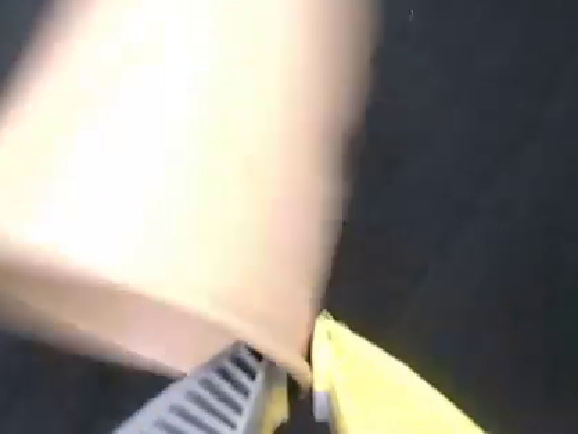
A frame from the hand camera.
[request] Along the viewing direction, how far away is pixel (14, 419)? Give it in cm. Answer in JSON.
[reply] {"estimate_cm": 15.4}
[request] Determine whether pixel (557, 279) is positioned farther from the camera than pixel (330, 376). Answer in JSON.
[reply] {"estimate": true}
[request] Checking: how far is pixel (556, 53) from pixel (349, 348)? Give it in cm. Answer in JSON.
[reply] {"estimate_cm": 13.3}
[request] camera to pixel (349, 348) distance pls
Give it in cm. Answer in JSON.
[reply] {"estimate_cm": 12.2}
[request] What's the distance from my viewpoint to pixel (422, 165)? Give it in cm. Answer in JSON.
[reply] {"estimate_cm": 18.5}
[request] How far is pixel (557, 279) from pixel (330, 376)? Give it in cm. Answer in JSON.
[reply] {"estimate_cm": 10.3}
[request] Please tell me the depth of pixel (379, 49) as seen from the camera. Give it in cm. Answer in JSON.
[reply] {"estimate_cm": 18.9}
